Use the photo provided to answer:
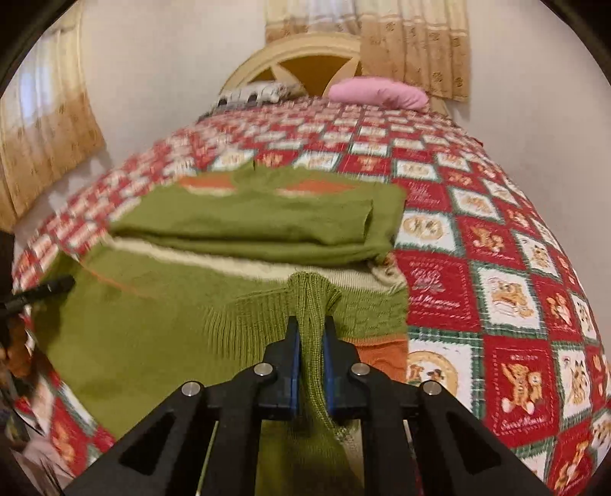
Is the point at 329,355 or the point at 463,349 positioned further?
the point at 463,349

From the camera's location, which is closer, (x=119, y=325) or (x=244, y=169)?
(x=119, y=325)

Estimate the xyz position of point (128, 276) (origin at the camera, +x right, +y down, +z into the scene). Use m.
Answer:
(-0.196, 0.015, 0.202)

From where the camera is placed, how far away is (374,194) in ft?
0.88

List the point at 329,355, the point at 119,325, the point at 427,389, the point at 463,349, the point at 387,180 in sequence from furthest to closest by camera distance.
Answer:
the point at 387,180, the point at 119,325, the point at 463,349, the point at 329,355, the point at 427,389

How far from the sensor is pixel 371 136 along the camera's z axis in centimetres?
53.0

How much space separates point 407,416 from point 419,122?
3.278 feet

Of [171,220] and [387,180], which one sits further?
[387,180]

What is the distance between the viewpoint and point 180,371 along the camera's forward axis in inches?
5.07

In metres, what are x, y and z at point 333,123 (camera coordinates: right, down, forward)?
(0.085, -0.451, 0.660)

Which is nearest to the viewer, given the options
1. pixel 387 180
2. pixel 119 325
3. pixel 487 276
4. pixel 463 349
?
pixel 463 349

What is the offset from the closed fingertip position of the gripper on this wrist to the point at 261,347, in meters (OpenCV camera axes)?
(-0.029, 0.015, 0.005)

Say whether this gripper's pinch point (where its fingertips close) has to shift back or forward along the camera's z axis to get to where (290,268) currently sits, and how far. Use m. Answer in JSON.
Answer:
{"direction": "forward", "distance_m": 0.072}

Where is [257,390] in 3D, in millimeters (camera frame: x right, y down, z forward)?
(-16, 41, 66)

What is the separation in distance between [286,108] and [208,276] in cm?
113.3

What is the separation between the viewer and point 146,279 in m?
0.20

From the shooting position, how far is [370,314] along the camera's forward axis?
15.6 cm

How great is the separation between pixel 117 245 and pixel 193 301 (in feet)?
0.64

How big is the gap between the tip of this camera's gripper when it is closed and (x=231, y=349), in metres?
0.05

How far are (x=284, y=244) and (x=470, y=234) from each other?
0.22m

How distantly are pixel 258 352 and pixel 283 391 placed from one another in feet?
0.23

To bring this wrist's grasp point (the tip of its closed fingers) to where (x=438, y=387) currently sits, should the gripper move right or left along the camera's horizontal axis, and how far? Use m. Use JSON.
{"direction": "right", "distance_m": 0.043}

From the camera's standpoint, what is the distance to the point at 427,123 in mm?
734

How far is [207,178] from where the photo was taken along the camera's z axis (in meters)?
0.37

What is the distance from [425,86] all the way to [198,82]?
6.162ft

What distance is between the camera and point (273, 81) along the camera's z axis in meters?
1.40

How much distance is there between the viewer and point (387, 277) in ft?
0.59
